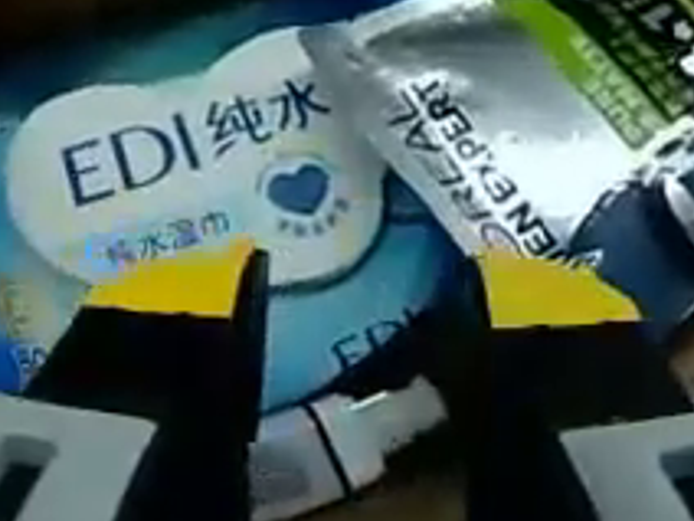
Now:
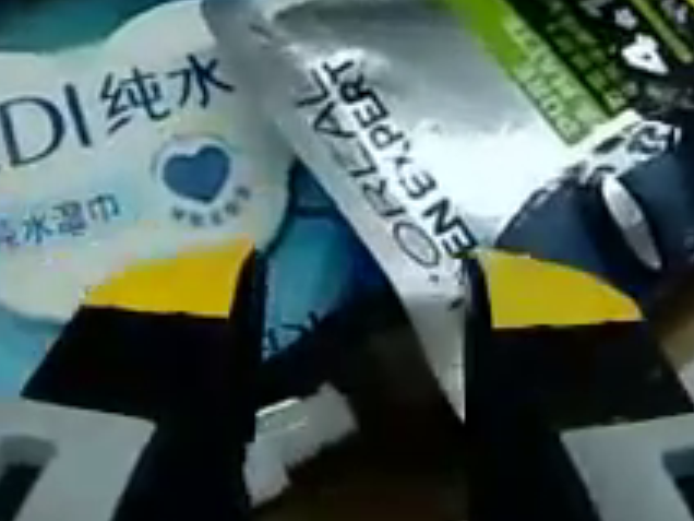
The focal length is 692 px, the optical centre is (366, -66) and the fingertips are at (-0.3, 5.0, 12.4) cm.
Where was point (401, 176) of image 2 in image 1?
[486, 184]
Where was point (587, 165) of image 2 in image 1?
[650, 167]
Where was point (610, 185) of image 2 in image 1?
[671, 185]
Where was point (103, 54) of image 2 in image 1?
[205, 83]
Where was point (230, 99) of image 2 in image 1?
[327, 121]
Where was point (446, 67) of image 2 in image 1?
[521, 83]
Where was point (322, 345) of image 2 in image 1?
[416, 340]
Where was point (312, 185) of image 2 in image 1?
[407, 194]
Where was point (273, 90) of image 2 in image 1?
[364, 110]
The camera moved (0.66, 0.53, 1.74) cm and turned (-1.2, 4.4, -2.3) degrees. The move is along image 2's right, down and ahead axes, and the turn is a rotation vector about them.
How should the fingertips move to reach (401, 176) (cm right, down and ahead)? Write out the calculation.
In image 1: (486, 184)
Lens distortion: too large to triangulate
Depth by eye ≈ 14.4 cm
Right of the camera ≈ 0.8 cm
Down from the camera ≈ 5.3 cm
From the fingertips = (right, down, depth) - fingertips = (0.8, 5.3, 14.4) - (-0.3, 5.0, 12.4) = (1.1, 0.3, 2.0) cm
Would closing now pinch that exact spot? no
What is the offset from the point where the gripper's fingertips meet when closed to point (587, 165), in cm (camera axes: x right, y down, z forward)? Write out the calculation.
In image 1: (650, 167)
Lens distortion: too large to triangulate
Depth by eye ≈ 15.6 cm
Right of the camera ≈ 5.4 cm
Down from the camera ≈ 5.6 cm
From the fingertips = (right, down, depth) - fingertips = (5.4, 5.6, 15.6) - (-0.3, 5.0, 12.4) = (5.7, 0.6, 3.2) cm
Would closing now pinch that exact spot? no
